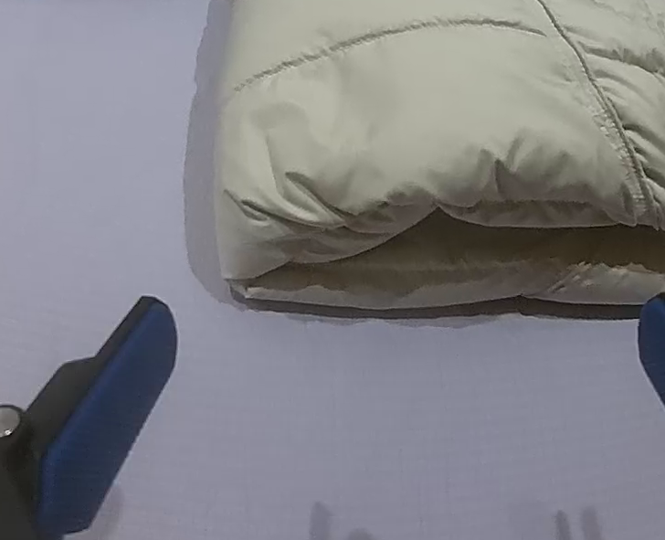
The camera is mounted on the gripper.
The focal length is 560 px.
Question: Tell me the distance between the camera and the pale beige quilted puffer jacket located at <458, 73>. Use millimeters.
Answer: 213 millimetres

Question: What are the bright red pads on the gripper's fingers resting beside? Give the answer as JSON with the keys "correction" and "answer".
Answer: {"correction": "The pads on the gripper's fingers are blue, not red.", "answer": "They are near a puffy, quilted fabric item on a pale surface."}

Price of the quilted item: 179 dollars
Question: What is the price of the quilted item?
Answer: The quilted item costs 179 dollars.

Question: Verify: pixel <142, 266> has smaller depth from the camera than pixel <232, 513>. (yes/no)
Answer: no

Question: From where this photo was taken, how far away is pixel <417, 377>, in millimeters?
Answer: 253 millimetres

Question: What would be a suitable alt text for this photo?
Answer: A folded, cream-coloured quilted item lies on a pale surface between two blue-padded gripper fingers.

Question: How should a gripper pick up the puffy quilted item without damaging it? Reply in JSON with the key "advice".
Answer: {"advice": "Grip a thick fold gently but firmly, lift slowly, and avoid pulling on the seams or snagging the fabric."}

